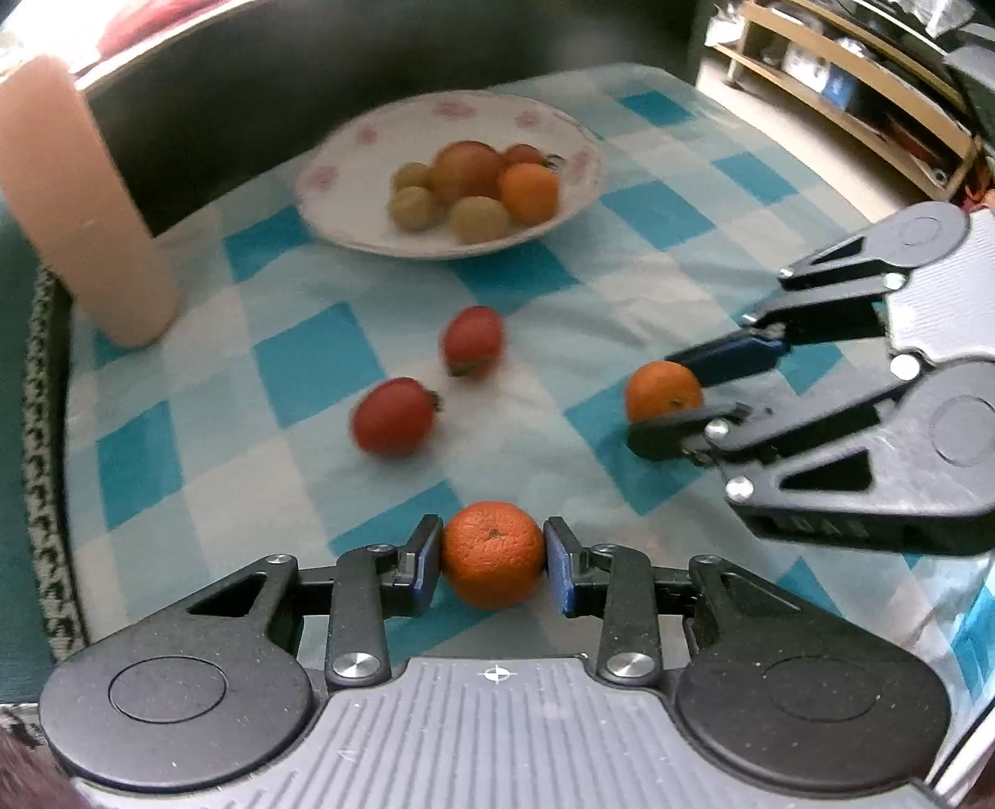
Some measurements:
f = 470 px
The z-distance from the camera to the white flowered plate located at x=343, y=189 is 252 millimeters.
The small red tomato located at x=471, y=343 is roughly 27 millimeters across.
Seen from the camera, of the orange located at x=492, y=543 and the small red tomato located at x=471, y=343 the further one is the small red tomato.
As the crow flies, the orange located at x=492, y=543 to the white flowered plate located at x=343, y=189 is 233 millimeters.
